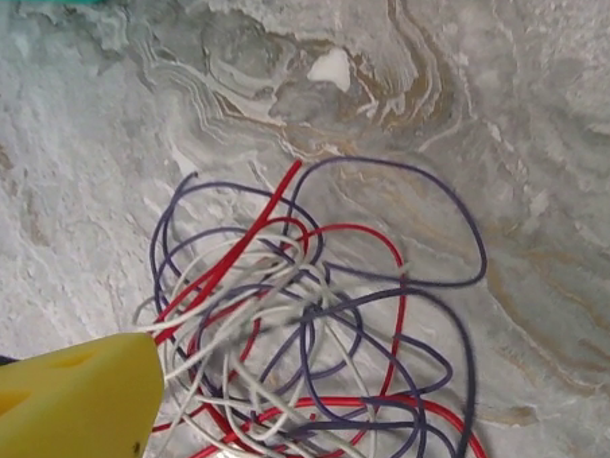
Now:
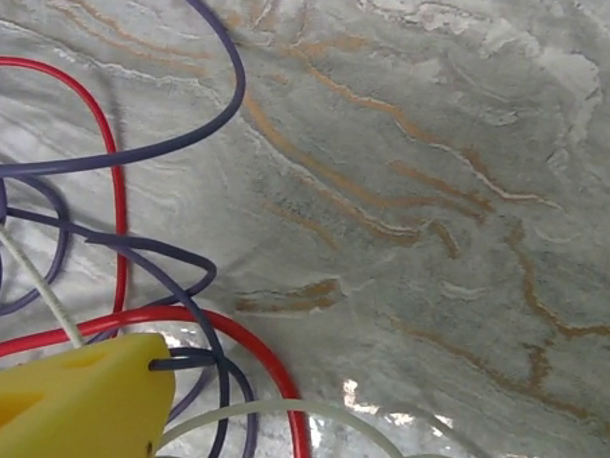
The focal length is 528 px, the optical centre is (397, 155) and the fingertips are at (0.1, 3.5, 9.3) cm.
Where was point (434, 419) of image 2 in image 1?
out of view
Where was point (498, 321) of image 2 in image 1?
out of view
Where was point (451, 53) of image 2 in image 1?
out of view
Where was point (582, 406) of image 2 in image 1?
out of view
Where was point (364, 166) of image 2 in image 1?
[563, 337]
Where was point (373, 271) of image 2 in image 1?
[560, 408]
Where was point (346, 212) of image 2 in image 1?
[547, 364]
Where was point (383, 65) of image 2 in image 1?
[584, 276]
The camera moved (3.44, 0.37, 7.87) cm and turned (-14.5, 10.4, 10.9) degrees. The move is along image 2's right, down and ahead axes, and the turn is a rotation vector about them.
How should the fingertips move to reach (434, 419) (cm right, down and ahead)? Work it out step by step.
Match in image 1: out of view, so can't triangulate
Depth by eye: about 10.6 cm
Right of the camera = (x - centre x) * depth / focal length = (434 - 397) * 10.6 / 528 = 0.7 cm
Down from the camera = (y - centre y) * depth / focal length = (419 - 155) * 10.6 / 528 = 5.3 cm
From the fingertips = (right, down, depth) - fingertips = (0.7, 5.3, 10.6) - (0.1, 3.5, 9.3) = (0.6, 1.8, 1.3) cm
Is that point where the fingertips would close? no
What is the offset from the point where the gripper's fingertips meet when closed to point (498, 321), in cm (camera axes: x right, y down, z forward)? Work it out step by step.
Match in image 1: out of view, so can't triangulate
Depth by eye: about 10.4 cm
Right of the camera = (x - centre x) * depth / focal length = (498 - 397) * 10.4 / 528 = 2.0 cm
Down from the camera = (y - centre y) * depth / focal length = (321 - 155) * 10.4 / 528 = 3.3 cm
From the fingertips = (right, down, depth) - fingertips = (2.0, 3.3, 10.4) - (0.1, 3.5, 9.3) = (1.9, -0.2, 1.1) cm
Is that point where the fingertips would close? maybe
